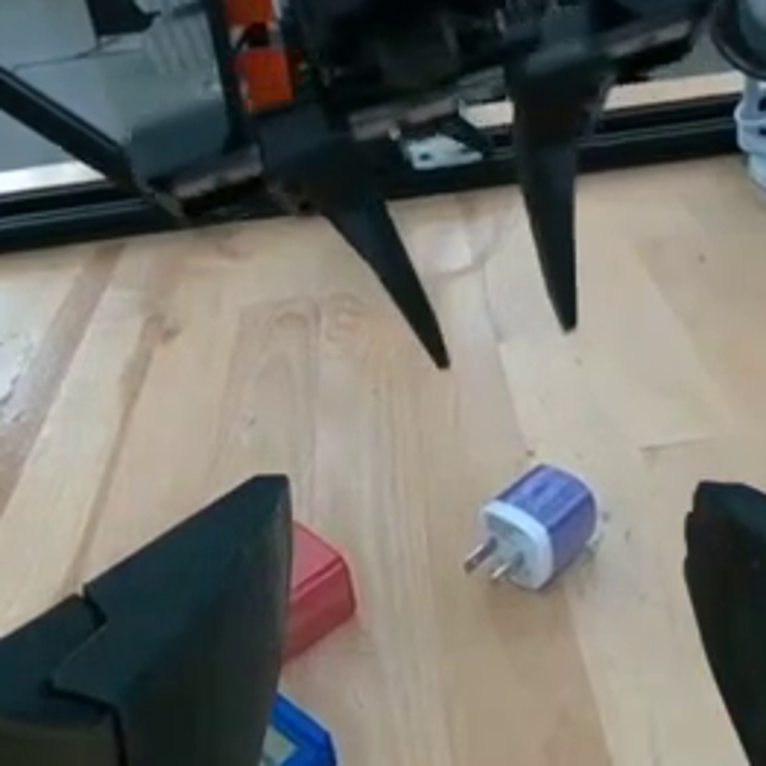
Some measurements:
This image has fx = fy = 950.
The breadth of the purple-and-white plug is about 4.1 centimeters.
